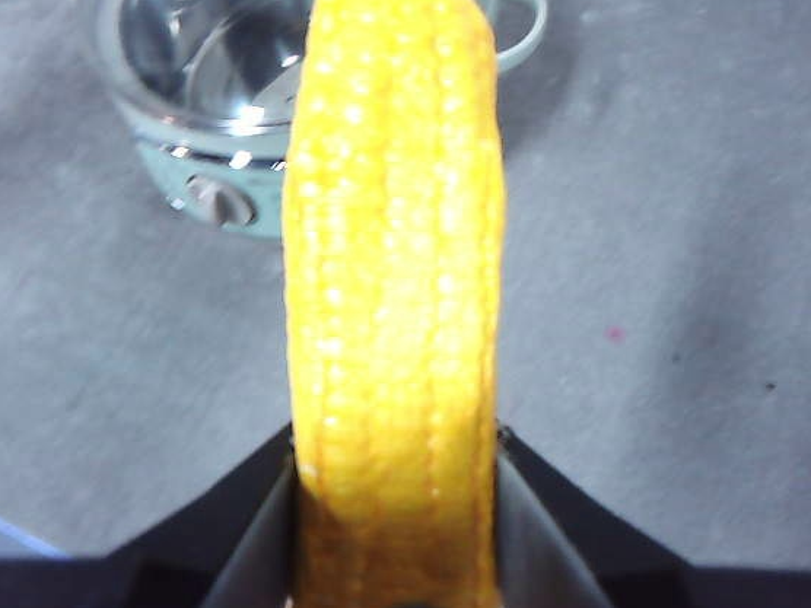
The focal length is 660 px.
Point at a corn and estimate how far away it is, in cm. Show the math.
Location: (393, 286)
Endpoints: (286, 313), (498, 313)
Size in pixels = 498 - 286 = 212 px
Actual size ≈ 3.2 cm
Depth = focal length × actual size / size in pixels = 660 × 3.2 / 212 = 10.0 cm
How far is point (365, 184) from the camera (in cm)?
9.5
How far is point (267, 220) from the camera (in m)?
0.392
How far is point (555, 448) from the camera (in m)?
0.381
